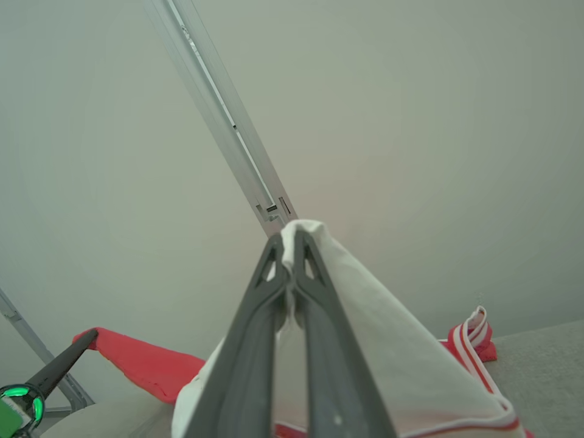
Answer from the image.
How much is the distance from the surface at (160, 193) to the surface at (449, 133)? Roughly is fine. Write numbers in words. Fifty-three centimetres
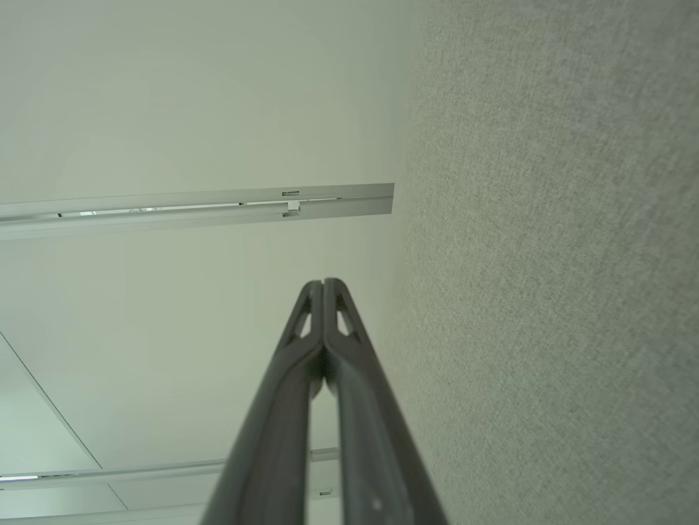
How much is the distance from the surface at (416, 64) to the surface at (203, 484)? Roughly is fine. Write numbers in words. One hundred forty-eight centimetres
